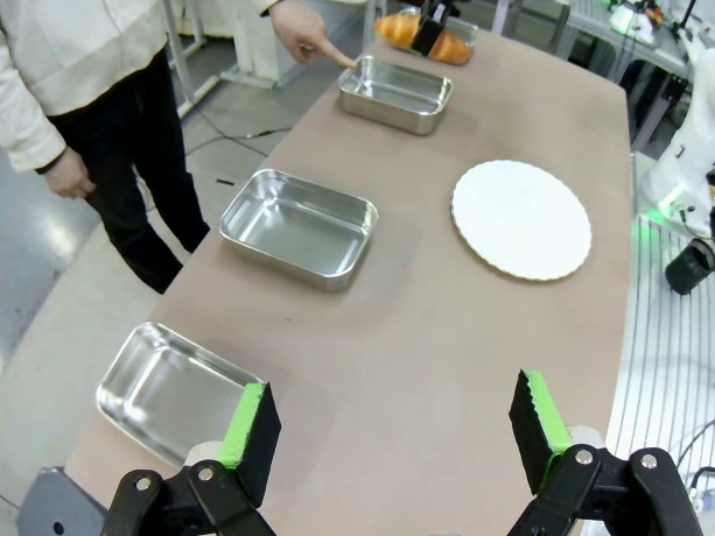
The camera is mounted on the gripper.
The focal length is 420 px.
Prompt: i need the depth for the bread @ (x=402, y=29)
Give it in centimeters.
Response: Roughly 78.2cm from the viewpoint.

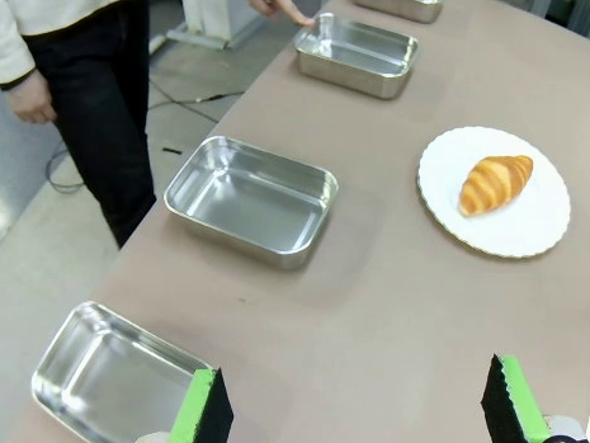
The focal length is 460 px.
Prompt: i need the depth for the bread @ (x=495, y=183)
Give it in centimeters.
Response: Roughly 55.2cm from the viewpoint.

